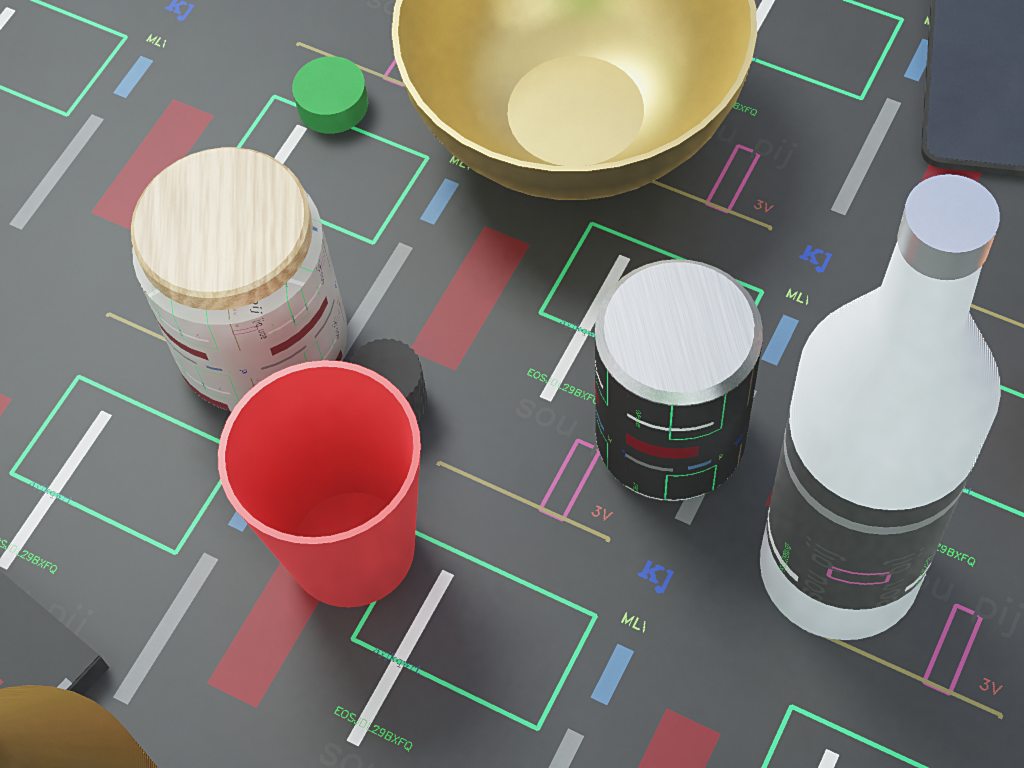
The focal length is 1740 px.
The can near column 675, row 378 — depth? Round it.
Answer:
0.75 meters
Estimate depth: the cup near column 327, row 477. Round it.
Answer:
0.84 meters
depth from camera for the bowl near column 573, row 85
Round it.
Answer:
0.96 meters
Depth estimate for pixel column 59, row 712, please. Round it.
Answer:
0.55 meters
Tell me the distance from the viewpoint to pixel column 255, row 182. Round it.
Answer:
0.80 meters
